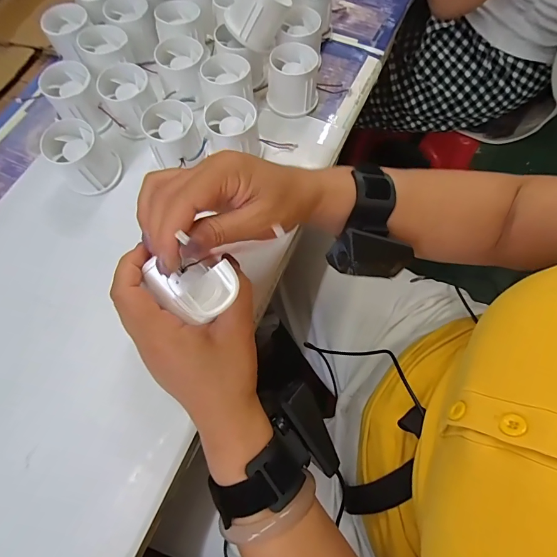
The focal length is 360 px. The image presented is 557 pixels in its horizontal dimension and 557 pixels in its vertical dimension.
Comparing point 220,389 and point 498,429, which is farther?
point 220,389

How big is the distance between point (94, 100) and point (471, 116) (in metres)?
0.655

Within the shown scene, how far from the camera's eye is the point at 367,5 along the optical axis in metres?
0.478

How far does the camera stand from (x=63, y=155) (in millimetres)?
340

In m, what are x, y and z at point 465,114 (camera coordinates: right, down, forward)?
(0.355, -0.312, 0.678)

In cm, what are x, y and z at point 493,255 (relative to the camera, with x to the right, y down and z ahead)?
(20.3, -2.2, 33.7)

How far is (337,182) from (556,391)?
18.7 centimetres

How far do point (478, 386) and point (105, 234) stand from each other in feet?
1.156

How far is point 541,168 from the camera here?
1305mm

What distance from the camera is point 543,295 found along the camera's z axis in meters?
0.219

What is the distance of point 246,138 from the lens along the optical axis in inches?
13.44

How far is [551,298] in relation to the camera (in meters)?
0.214

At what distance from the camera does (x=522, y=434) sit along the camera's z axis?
0.605 ft

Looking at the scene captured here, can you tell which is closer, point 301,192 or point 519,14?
point 301,192

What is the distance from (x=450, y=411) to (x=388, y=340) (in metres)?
0.218

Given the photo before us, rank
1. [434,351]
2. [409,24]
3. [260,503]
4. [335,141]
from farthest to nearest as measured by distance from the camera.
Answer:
[409,24]
[335,141]
[434,351]
[260,503]

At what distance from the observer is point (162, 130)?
35.7cm

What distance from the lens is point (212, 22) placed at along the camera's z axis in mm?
419

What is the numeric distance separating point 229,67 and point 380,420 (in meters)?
0.391

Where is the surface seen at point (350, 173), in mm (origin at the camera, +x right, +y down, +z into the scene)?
(57, -83, 280)

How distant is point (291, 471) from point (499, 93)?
721 millimetres

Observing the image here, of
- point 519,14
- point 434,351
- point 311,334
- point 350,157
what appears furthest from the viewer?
point 350,157

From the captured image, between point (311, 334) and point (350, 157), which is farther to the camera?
point (350, 157)
